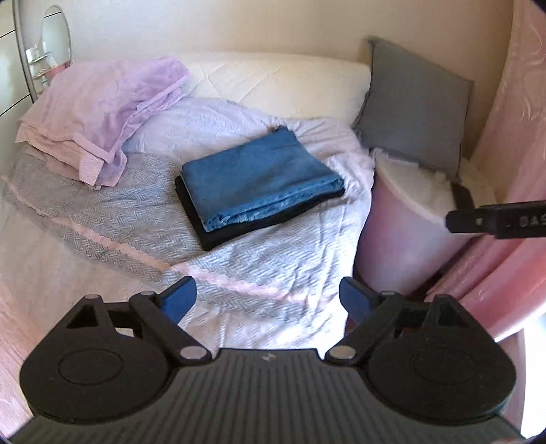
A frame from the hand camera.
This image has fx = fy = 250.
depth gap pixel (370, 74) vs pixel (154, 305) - 0.59 meters
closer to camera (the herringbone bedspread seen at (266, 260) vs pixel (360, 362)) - pixel (360, 362)
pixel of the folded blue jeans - (259, 178)
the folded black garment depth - 0.51 meters
